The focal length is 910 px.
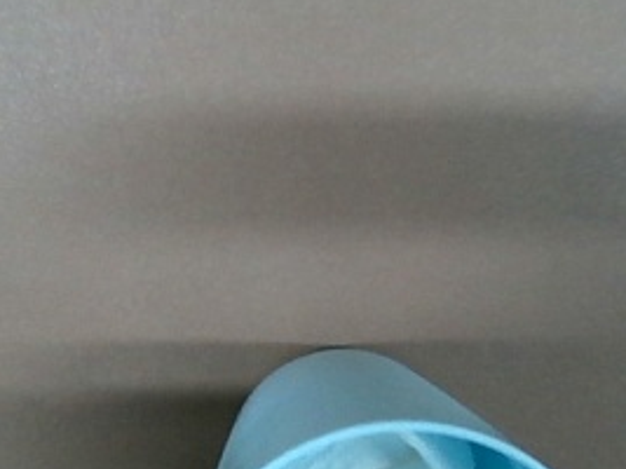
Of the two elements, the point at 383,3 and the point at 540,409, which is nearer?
the point at 383,3

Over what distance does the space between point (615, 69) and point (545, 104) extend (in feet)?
0.063

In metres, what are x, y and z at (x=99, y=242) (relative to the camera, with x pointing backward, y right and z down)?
(-0.223, -0.053, 0.002)

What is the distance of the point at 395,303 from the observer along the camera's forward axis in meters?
0.233

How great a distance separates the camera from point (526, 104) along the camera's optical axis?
22.9 centimetres

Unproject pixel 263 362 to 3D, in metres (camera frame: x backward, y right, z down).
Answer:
(-0.232, -0.013, 0.033)

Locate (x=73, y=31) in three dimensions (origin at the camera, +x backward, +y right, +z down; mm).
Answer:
(-215, -58, -49)

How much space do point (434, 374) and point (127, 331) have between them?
0.260 feet

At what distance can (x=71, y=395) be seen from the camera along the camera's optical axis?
228 millimetres

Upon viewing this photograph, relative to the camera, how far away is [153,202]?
0.223 m

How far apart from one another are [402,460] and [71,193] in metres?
0.101

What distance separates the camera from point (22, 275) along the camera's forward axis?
222 millimetres

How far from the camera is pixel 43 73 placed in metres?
0.215

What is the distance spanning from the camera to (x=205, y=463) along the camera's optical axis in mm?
235

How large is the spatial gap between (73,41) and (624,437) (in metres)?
0.174

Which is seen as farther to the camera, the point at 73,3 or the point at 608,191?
the point at 608,191

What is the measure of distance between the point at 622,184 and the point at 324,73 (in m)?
0.080

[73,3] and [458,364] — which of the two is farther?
[458,364]

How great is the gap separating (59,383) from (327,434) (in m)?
0.094

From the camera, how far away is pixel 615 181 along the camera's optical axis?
23.4 centimetres

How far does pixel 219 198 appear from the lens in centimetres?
22.5
